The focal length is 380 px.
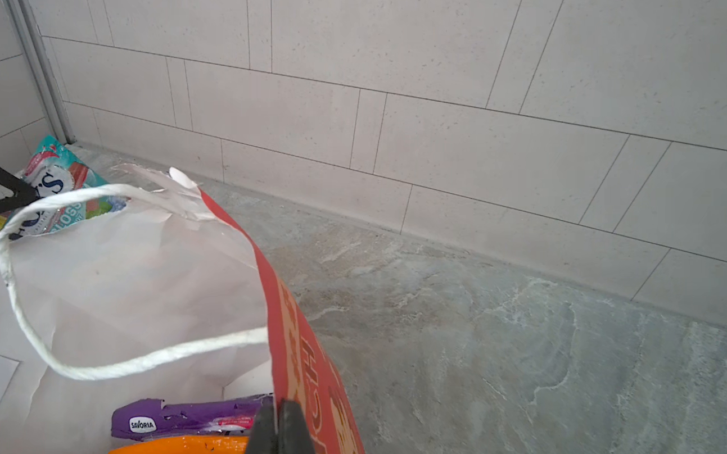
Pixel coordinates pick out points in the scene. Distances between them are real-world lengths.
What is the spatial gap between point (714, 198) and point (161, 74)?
0.76 meters

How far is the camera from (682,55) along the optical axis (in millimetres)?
450

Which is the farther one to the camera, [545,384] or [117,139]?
[117,139]

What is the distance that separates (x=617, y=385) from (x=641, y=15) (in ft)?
1.17

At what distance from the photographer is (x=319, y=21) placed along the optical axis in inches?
19.41

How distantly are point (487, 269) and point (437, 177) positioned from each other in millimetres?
139

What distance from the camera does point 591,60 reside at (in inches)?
18.35

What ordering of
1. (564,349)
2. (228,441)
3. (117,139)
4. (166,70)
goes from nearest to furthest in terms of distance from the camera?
1. (228,441)
2. (564,349)
3. (166,70)
4. (117,139)

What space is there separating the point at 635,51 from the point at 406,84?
225mm

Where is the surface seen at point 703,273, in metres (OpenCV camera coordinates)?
(0.402, 0.050, 0.576)

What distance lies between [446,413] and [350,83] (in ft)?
1.29

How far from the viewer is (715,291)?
0.58 m

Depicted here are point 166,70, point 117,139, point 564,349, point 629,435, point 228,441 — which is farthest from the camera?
point 117,139

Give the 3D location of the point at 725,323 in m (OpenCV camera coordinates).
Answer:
(0.443, 0.110, 0.606)

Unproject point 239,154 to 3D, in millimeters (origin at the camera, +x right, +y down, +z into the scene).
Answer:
(-225, -121, 643)

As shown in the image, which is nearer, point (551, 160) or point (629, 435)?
point (629, 435)

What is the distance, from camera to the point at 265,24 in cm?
50.7

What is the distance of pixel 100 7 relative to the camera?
0.54 meters

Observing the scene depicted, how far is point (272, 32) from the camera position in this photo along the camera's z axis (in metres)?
0.51

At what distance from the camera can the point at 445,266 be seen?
0.58 m

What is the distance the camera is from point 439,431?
1.338ft

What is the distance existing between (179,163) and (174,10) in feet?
0.88

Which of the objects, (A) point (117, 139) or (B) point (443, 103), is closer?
(B) point (443, 103)
